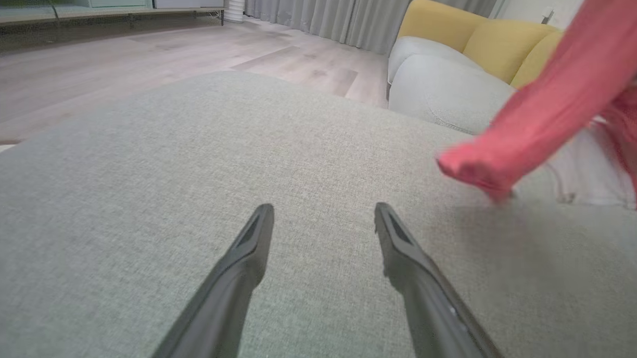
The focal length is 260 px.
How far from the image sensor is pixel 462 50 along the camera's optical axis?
2.336 metres

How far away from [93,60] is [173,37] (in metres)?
0.738

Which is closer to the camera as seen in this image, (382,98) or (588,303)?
(588,303)

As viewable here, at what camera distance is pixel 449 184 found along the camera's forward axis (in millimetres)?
257

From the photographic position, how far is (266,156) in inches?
9.38

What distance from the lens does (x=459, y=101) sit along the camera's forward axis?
2.190ft

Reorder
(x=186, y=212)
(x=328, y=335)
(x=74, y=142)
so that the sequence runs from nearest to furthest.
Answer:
(x=328, y=335)
(x=186, y=212)
(x=74, y=142)

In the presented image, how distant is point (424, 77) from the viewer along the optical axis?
933 millimetres

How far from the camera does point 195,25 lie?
89.96 inches

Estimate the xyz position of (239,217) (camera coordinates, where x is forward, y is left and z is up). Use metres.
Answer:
(0.179, 0.056, -0.028)

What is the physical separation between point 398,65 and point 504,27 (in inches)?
32.00

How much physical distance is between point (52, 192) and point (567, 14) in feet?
8.062

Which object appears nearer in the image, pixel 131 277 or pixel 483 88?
pixel 131 277

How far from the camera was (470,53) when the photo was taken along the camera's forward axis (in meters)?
2.137

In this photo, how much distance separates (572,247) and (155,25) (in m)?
2.659

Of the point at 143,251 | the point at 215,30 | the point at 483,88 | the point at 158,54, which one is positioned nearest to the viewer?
the point at 143,251

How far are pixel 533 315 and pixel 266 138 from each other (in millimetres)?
260

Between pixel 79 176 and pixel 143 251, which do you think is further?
pixel 79 176

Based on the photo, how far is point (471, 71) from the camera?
1.119 metres

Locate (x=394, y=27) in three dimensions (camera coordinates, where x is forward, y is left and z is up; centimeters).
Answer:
(313.3, -93.1, 184.3)

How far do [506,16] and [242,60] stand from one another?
2522 millimetres

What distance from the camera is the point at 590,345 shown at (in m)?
0.148

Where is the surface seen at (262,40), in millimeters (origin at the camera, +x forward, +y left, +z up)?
(2392, 513, 1272)
